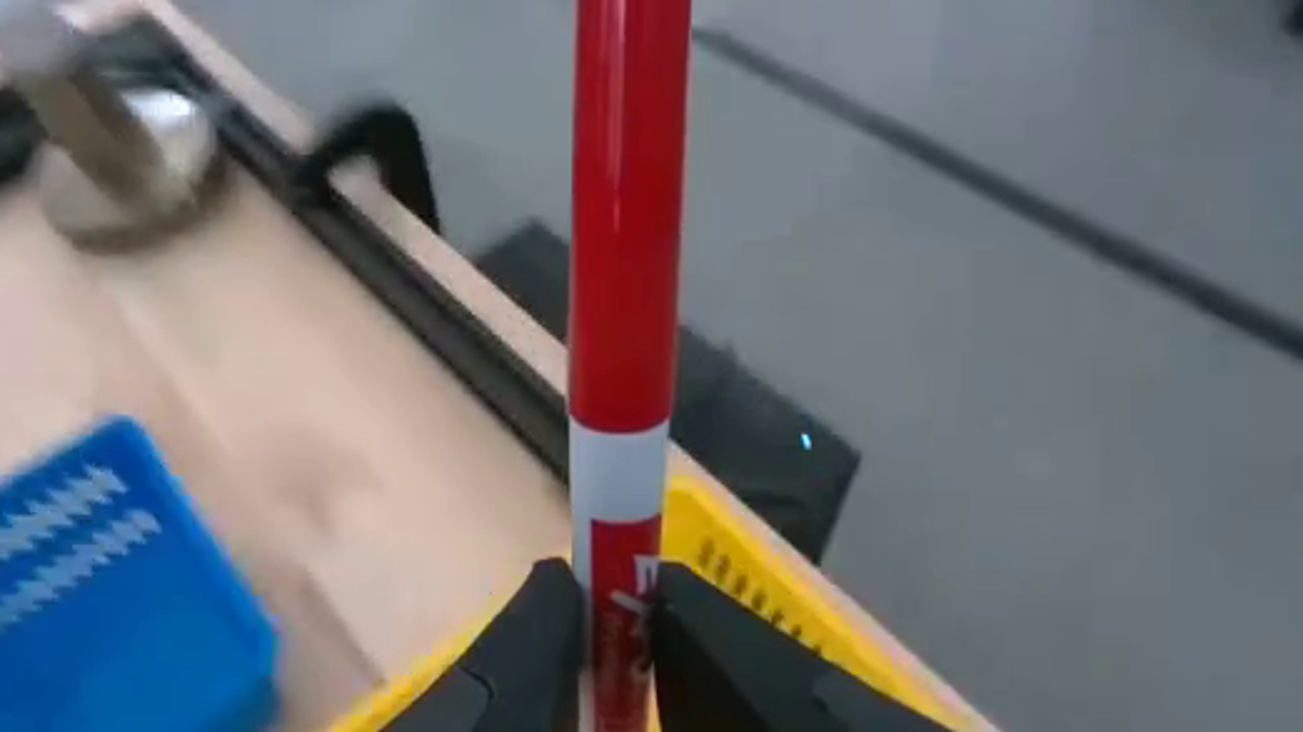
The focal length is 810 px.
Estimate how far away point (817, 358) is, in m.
1.419
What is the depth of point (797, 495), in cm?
71.2
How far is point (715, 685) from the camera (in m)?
0.077
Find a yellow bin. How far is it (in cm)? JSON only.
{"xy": [795, 608], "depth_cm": 22.5}
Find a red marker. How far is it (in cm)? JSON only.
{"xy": [625, 221], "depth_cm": 7.7}
